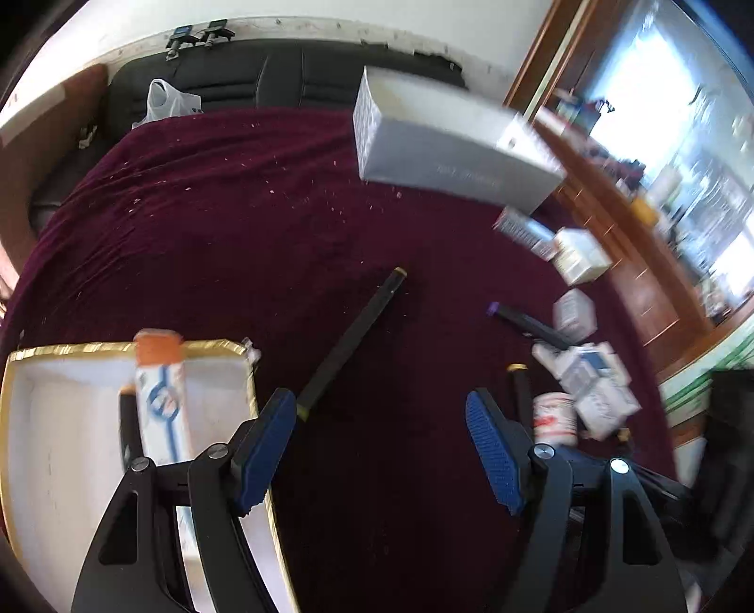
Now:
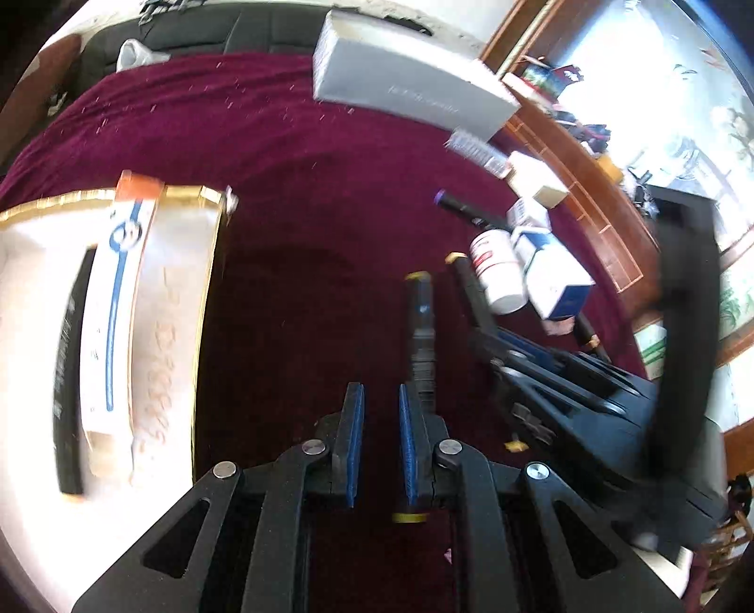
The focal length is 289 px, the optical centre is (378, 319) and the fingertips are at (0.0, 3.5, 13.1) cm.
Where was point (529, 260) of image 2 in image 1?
[585, 385]
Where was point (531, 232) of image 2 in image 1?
[581, 350]
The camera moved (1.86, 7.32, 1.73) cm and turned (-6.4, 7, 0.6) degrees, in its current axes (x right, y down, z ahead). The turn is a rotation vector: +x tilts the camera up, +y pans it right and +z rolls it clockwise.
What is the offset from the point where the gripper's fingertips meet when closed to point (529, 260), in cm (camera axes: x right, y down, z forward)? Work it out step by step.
Match in image 1: (585, 385)
Lens distortion: too large to triangulate
Depth ~ 19.6 cm
Right of the camera ~ 11.6 cm
Down from the camera ~ -4.5 cm
Offset = (right, down, depth) - fingertips = (11.6, -4.5, 19.6) - (0.0, 3.5, 13.1) = (11.6, -8.0, 6.5) cm
Would the fingertips close on that exact spot? no
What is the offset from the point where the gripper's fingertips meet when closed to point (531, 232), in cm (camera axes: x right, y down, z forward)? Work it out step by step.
Match in image 1: (581, 350)
Lens distortion: too large to triangulate
Depth ~ 20.7 cm
Right of the camera ~ 12.7 cm
Down from the camera ~ -7.2 cm
Offset = (right, down, depth) - fingertips = (12.7, -7.2, 20.7) - (0.0, 3.5, 13.1) = (12.7, -10.7, 7.6) cm
Would the fingertips close on that exact spot? no
